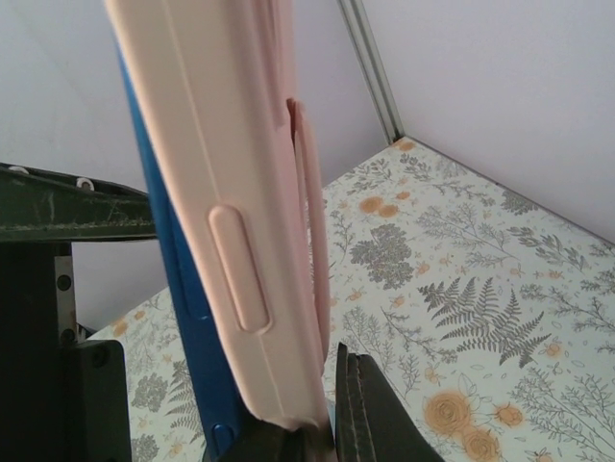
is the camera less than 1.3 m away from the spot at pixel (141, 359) yep
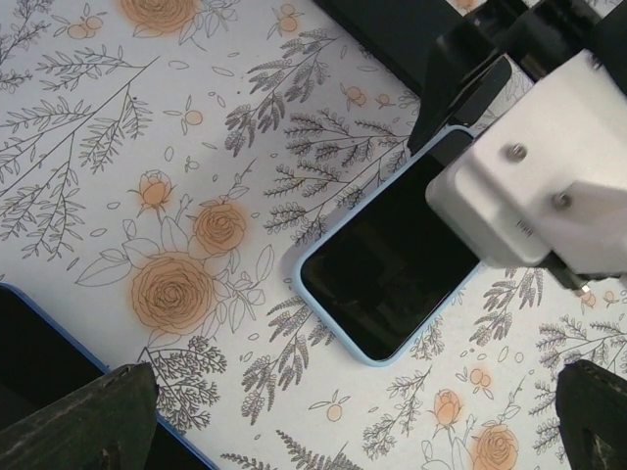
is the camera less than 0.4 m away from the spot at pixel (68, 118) yep
